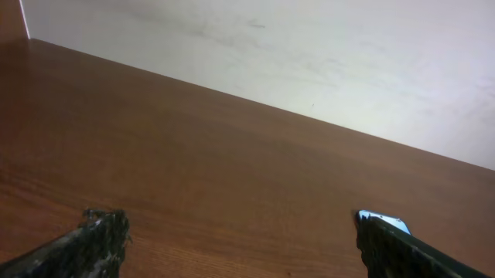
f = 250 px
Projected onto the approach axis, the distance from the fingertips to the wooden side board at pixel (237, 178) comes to 23.7 cm.
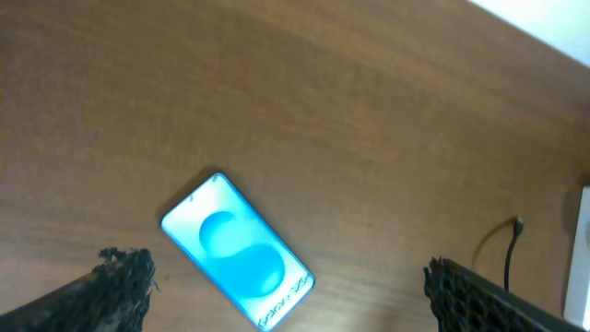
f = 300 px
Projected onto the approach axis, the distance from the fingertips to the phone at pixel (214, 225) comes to 16.3 cm.
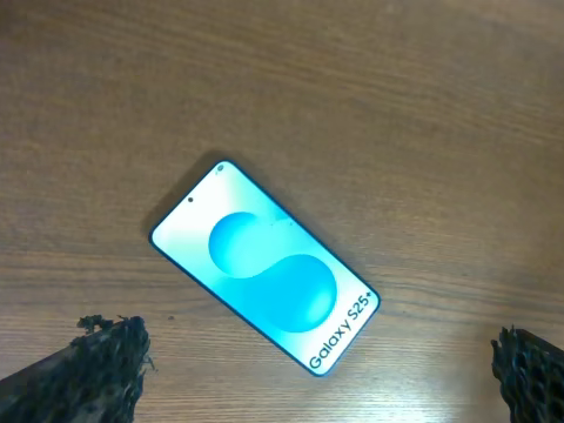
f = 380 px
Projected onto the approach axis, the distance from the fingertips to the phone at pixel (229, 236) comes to 15.2 cm.
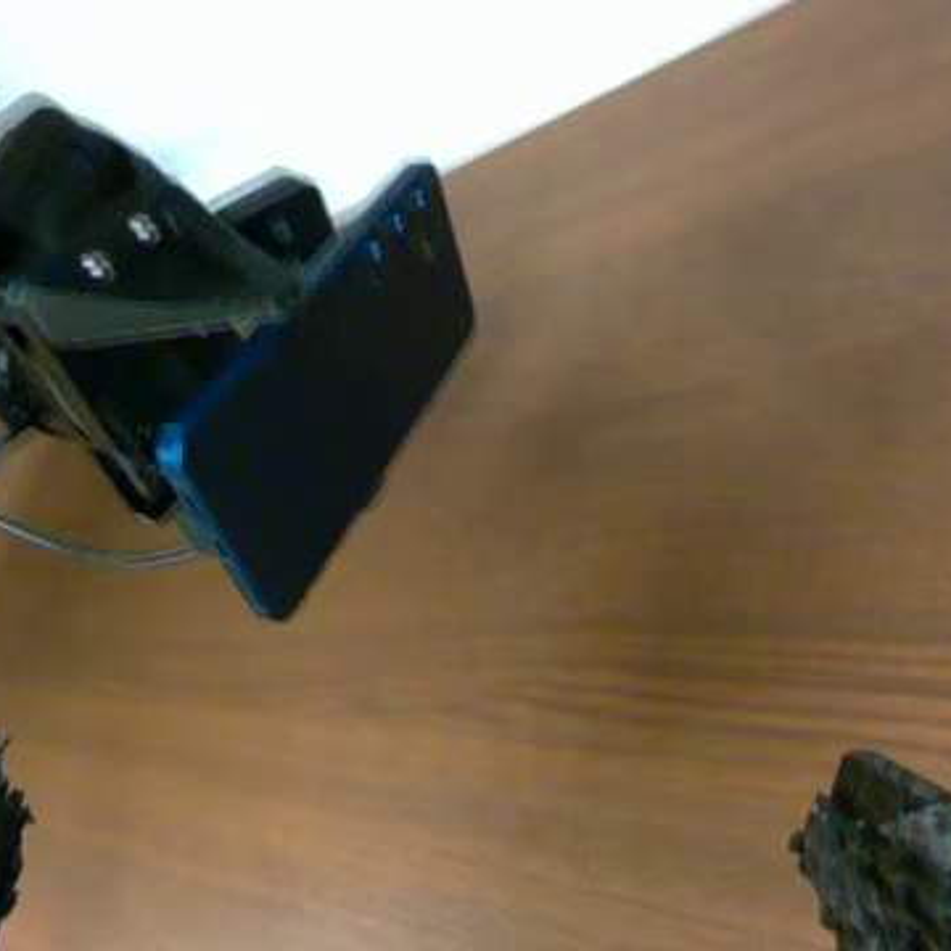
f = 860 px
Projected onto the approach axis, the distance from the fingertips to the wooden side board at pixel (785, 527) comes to 24.2 cm.
